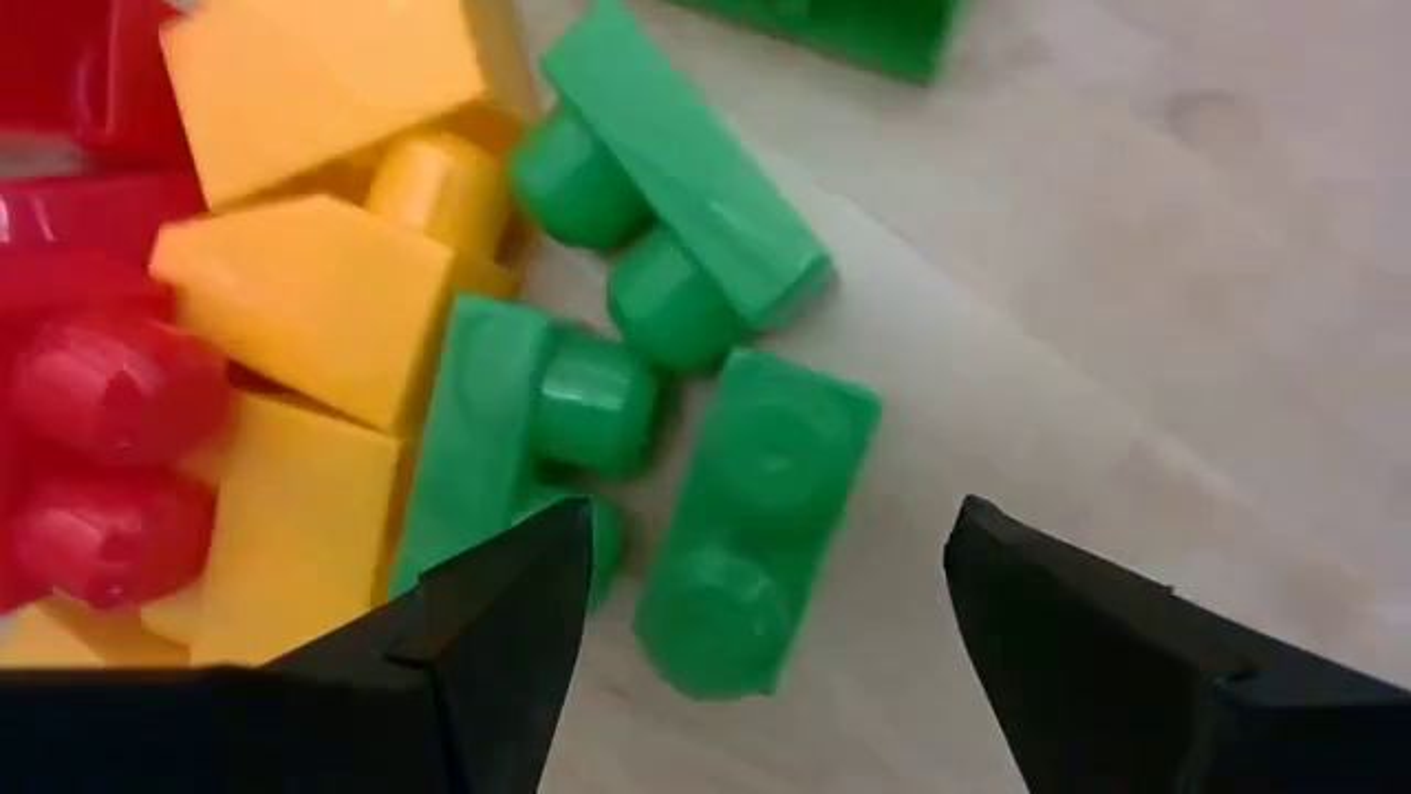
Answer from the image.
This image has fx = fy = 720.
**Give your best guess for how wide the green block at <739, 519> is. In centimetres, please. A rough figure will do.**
3 cm

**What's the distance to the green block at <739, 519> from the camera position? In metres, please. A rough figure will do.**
0.13 m

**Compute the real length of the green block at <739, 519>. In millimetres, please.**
66 mm

